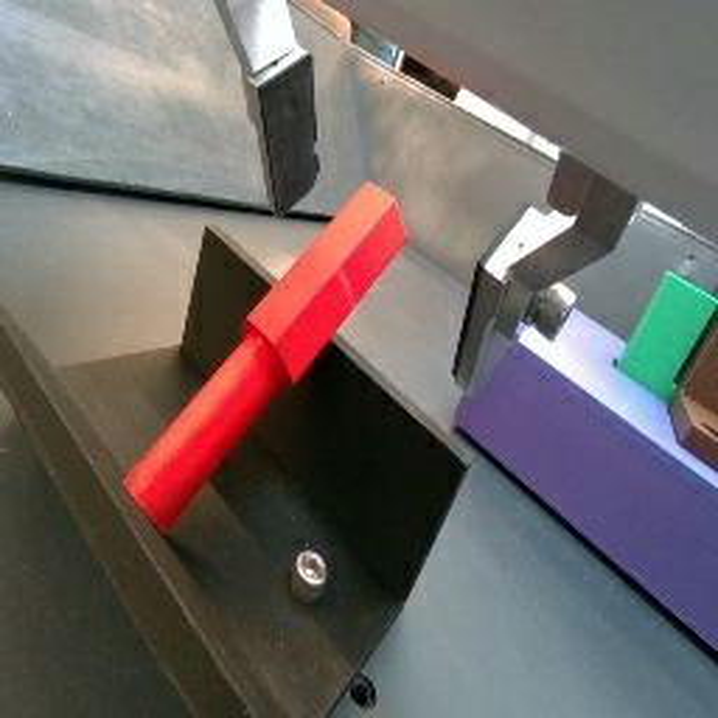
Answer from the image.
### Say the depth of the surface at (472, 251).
Around 54.5 cm.

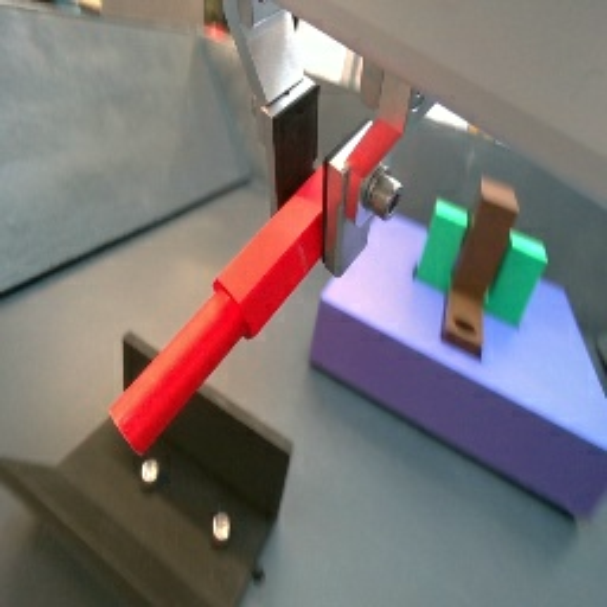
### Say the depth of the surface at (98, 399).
Around 25.9 cm.

